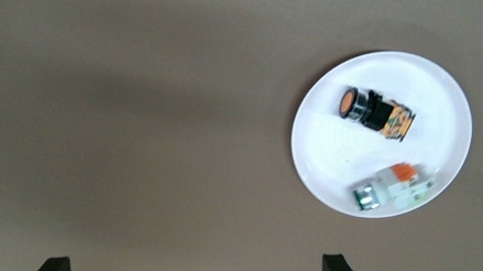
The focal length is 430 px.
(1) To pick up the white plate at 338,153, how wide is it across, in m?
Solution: roughly 0.185m
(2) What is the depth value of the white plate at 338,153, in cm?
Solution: Somewhere near 46.7cm.
